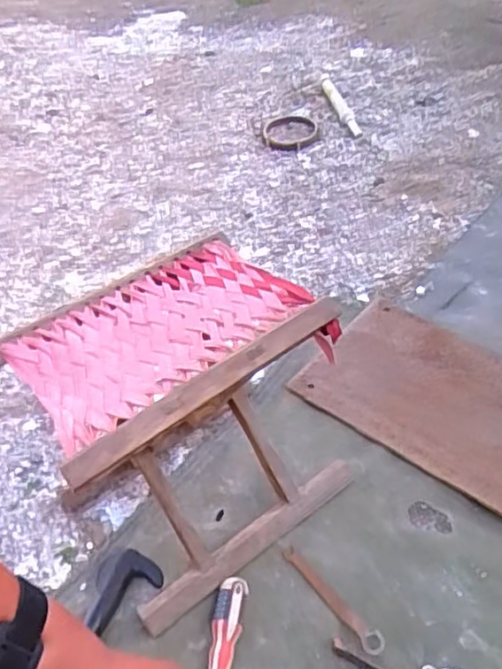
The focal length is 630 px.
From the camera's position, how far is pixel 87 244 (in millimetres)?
1327

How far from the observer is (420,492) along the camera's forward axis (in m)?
0.83

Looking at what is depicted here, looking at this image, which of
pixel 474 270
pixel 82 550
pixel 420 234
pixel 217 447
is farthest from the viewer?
pixel 420 234

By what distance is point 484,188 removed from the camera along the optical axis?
1287 mm

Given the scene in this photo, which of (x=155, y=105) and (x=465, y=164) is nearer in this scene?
(x=465, y=164)

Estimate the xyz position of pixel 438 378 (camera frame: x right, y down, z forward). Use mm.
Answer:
(281, 65, 941)

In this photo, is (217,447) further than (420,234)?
No

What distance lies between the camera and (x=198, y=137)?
5.101ft

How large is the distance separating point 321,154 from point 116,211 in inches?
19.24

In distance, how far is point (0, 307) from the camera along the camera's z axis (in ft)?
4.01

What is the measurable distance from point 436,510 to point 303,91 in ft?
3.95

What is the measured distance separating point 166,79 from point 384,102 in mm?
660

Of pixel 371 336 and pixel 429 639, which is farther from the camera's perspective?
pixel 371 336

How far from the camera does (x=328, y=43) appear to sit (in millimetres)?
1796

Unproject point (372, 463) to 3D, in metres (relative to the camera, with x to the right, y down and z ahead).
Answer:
(0.166, 0.176, 0.861)

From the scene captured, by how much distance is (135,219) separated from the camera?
4.483 ft

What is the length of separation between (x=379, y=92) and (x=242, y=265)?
3.480 feet

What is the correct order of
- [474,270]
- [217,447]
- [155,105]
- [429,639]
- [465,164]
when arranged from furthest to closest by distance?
[155,105] → [465,164] → [474,270] → [217,447] → [429,639]

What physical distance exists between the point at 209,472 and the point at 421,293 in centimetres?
48.3

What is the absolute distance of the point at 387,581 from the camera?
0.75m

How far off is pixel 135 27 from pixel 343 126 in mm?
1038

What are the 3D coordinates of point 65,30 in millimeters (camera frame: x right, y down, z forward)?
(-670, -1102, 2238)

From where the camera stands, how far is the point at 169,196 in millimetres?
1421
